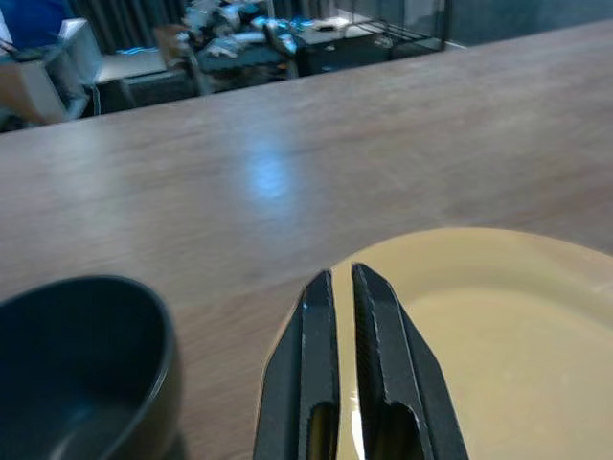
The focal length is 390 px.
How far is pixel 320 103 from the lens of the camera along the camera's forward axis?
0.47 m

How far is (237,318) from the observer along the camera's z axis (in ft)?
0.69

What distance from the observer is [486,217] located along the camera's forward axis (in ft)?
0.87

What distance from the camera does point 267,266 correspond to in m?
0.24

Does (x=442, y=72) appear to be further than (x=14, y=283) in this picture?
Yes

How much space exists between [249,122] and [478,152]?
0.25m

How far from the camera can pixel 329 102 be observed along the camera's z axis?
1.551 ft

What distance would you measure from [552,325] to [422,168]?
0.571 ft

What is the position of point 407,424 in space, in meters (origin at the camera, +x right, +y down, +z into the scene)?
(0.016, 0.033, 0.064)

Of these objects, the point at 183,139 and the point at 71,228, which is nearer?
the point at 71,228

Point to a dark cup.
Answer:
(77,364)

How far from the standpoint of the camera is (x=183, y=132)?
44.2cm

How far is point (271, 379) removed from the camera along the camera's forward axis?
0.07m

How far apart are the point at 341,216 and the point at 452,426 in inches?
8.74

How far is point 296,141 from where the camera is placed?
0.39 m

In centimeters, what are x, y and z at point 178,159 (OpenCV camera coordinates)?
(-12.9, -6.8, 38.4)

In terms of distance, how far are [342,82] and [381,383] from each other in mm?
520

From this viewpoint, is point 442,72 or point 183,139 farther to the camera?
point 442,72
